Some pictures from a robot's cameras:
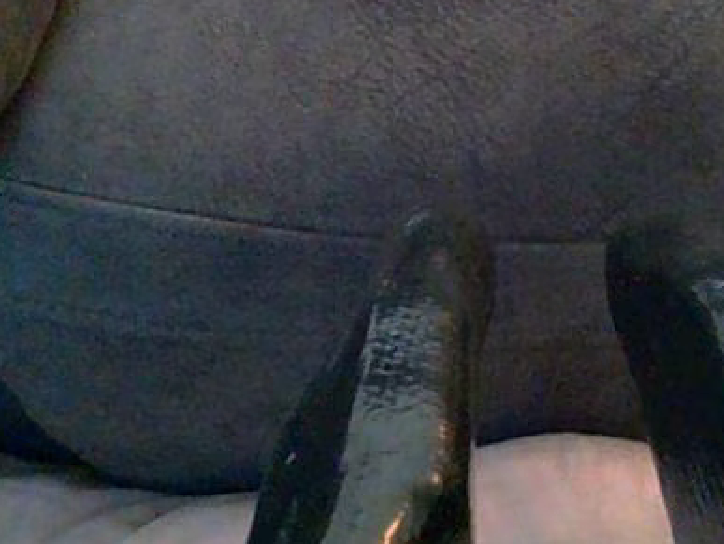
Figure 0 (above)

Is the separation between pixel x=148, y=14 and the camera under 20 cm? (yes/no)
No

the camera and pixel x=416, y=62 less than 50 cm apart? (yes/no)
Yes

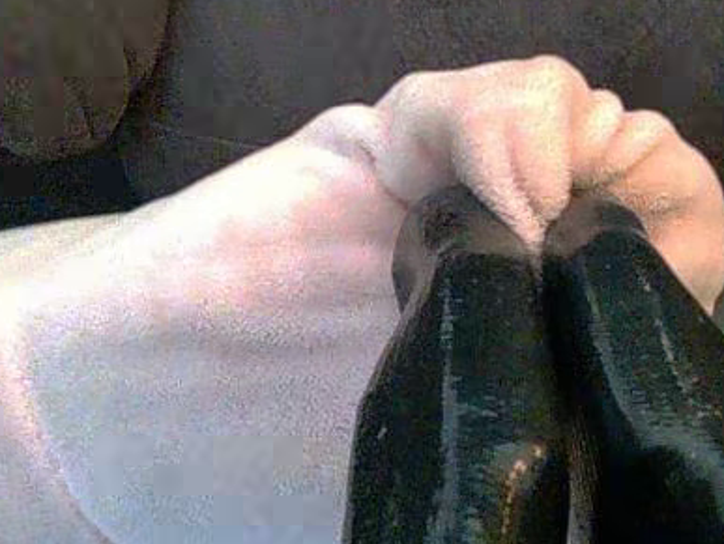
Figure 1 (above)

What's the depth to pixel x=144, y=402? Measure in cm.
12.6 cm

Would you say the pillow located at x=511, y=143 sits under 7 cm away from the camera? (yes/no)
No

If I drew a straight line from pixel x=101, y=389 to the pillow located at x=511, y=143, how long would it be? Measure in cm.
8.0 cm

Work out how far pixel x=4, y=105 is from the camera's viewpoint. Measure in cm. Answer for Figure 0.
26.4 cm

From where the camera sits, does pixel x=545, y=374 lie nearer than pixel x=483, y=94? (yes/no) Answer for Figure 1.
Yes

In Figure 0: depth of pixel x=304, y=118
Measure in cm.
24.7 cm

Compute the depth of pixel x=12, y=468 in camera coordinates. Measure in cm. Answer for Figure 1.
13.6 cm

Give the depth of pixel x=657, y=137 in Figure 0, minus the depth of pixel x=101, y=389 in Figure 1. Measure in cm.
10.1 cm

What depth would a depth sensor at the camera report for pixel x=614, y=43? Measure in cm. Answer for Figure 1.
32.1 cm

